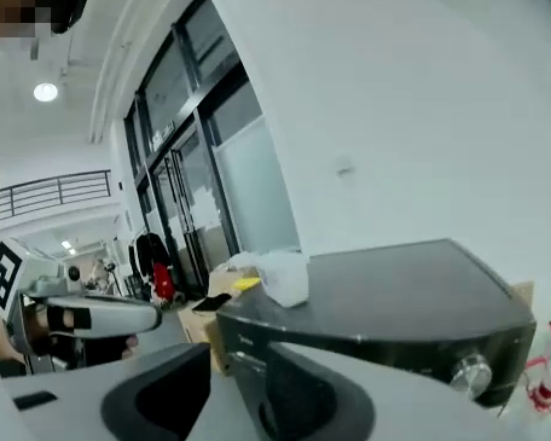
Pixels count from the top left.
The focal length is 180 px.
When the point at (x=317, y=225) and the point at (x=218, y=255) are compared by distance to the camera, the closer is the point at (x=317, y=225).
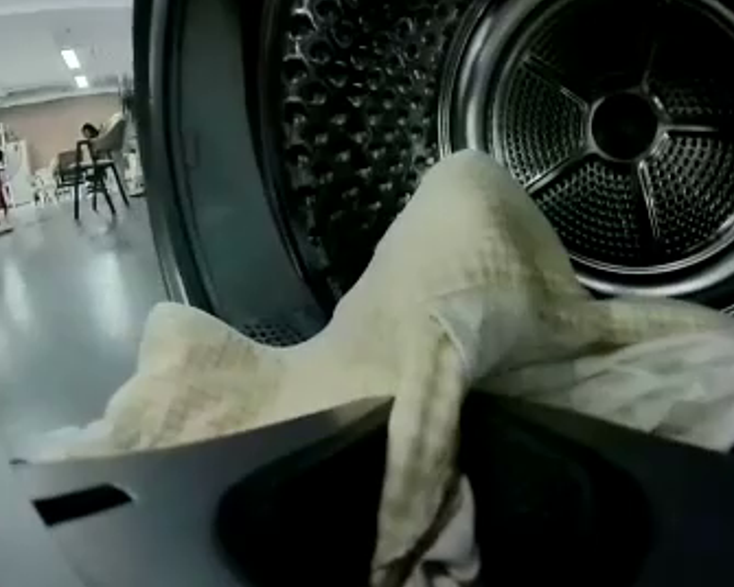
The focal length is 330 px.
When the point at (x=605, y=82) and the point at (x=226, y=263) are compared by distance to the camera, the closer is the point at (x=226, y=263).
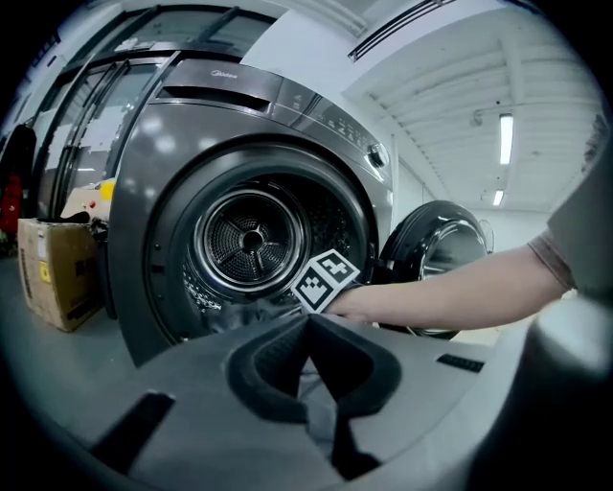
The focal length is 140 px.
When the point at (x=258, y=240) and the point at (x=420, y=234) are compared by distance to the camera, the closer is the point at (x=420, y=234).
